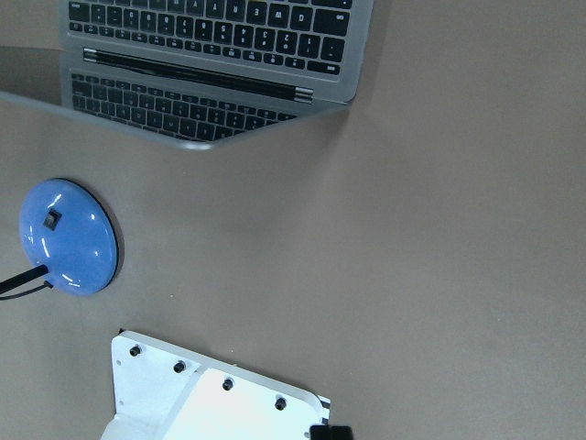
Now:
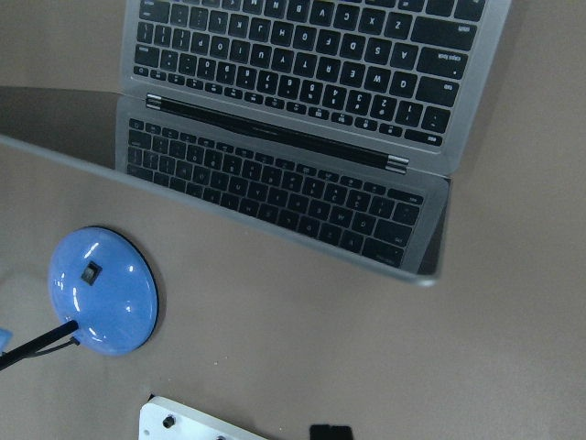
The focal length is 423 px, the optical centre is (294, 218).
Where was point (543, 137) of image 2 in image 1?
[428, 59]
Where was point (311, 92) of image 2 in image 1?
[223, 32]
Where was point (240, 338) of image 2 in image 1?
[189, 271]
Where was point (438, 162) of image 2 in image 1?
[338, 90]
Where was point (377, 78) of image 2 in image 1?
[278, 14]
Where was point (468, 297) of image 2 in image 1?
[377, 216]
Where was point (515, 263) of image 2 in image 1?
[414, 180]
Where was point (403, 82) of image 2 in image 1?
[301, 15]
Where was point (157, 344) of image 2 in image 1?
[121, 283]
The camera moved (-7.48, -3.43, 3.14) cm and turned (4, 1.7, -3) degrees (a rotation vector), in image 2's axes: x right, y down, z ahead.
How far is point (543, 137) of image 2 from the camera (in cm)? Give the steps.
In image 1: (428, 59)
Lens distortion: small
Without the rotation = (428, 59) rotated by (-4, -1.7, 3) degrees = (419, 100)
Parallax in x = 419 - 543 = -124 px
Pixels from centre = 419 - 294 = 125 px
Depth = (focal length * move right - pixels from centre * move ahead) / parallax = (423 * (-7.48) - 125 * 3.14) / (-124) = (-3164.04 - 392.5) / (-124) = -3556.54 / (-124) = 28.7 cm
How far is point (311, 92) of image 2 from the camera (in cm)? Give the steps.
In image 1: (223, 32)
Lens distortion: small
Without the rotation = (223, 32) rotated by (-4, -1.7, 3) degrees = (221, 62)
Parallax in x = 221 - 311 = -90 px
Pixels from centre = 221 - 294 = -73 px
Depth = (focal length * move right - pixels from centre * move ahead) / parallax = (423 * (-7.48) - (-73) * 3.14) / (-90) = (-3164.04 - (-229.22)) / (-90) = -2934.82 / (-90) = 32.6 cm
